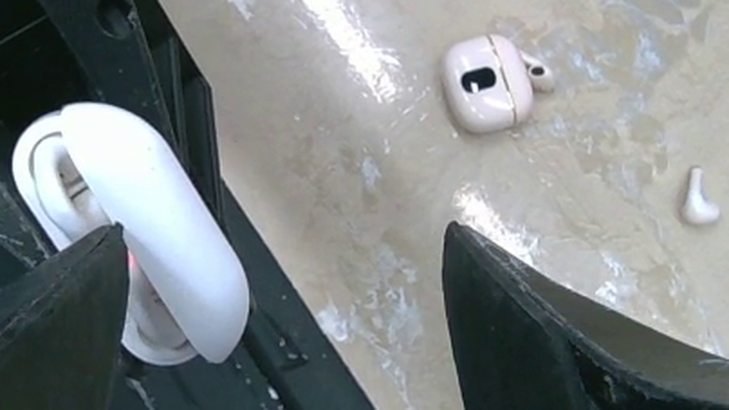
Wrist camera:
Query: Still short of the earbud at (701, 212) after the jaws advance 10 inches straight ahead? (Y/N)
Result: N
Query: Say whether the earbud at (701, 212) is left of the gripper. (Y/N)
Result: N
